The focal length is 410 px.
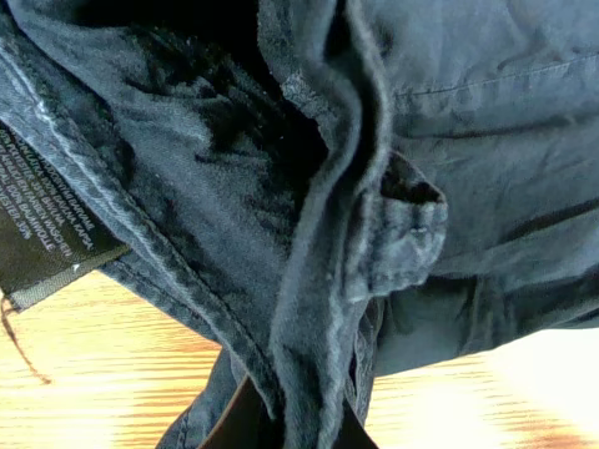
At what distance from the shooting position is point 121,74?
0.517ft

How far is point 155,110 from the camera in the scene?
0.15 m

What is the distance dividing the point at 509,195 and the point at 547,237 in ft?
0.13

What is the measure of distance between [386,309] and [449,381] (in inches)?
3.76

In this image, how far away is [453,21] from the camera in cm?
20.7

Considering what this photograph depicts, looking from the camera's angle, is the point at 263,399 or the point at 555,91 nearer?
the point at 263,399

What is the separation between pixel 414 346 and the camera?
0.909 ft

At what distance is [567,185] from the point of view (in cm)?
25.6

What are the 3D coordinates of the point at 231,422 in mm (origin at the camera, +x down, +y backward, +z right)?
(30, -62, -11)

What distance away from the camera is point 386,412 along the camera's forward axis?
1.006 ft

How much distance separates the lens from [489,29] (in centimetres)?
21.4

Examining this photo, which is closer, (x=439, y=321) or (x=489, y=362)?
(x=439, y=321)

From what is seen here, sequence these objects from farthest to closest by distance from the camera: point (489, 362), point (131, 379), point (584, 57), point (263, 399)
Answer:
point (489, 362) > point (131, 379) > point (584, 57) > point (263, 399)

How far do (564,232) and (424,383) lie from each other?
14.3 cm

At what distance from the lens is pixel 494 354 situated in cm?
30.1

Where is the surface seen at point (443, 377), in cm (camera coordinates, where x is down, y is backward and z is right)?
(11.4, -30.2, 10.7)

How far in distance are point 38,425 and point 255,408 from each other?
28.2 centimetres
